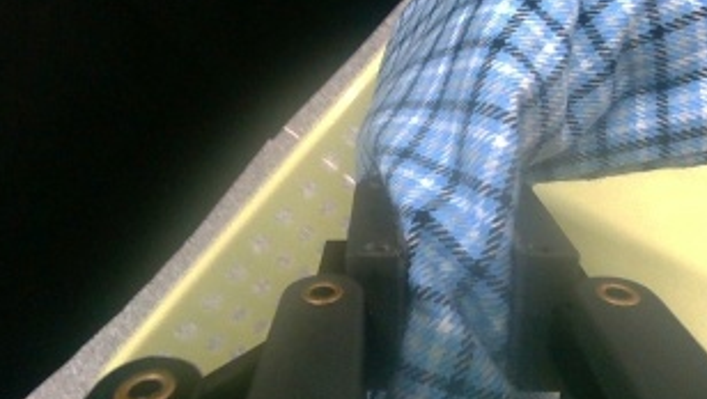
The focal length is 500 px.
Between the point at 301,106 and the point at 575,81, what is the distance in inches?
35.95

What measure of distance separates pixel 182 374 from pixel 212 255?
0.467ft

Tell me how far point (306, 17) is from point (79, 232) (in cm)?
53.2

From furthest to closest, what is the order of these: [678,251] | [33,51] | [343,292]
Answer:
[33,51], [678,251], [343,292]

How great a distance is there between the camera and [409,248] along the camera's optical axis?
0.274 feet

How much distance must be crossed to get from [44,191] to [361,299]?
0.876 m

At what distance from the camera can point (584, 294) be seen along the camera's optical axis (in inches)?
2.81

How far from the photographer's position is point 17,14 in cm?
66.9

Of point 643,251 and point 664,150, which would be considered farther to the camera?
point 643,251

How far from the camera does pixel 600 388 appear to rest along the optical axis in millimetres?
60

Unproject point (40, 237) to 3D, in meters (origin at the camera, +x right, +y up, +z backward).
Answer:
(-0.503, -0.060, -0.846)

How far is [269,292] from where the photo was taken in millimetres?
226

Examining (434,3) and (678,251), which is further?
(678,251)

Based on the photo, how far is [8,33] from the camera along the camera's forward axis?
0.675 meters

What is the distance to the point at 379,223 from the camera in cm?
8.9

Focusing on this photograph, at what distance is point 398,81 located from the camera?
0.406ft

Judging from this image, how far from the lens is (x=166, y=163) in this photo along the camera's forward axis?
0.895m

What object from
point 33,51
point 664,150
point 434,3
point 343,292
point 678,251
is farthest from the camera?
point 33,51

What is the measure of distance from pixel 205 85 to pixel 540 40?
0.832 meters

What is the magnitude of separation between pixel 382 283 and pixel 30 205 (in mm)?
885

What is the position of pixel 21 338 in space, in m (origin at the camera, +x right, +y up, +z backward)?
(-0.588, -0.247, -0.942)

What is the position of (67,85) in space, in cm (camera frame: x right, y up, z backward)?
(-40.8, 16.4, -74.2)

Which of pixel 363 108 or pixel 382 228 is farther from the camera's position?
pixel 363 108
